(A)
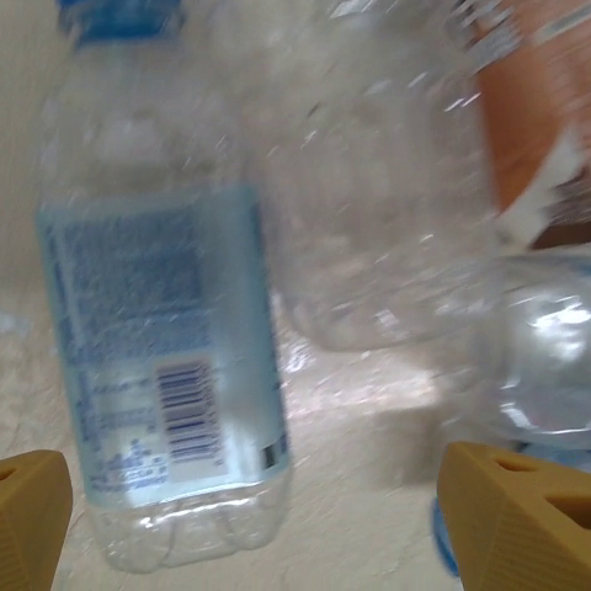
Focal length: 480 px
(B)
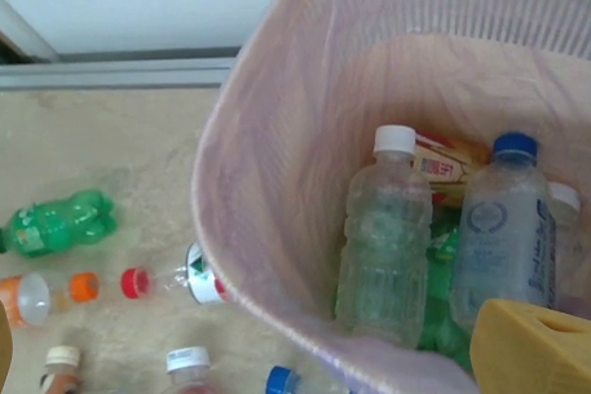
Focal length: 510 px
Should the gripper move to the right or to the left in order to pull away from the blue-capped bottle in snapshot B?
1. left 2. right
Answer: 1
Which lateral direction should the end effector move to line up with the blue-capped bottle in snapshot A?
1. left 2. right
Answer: 1
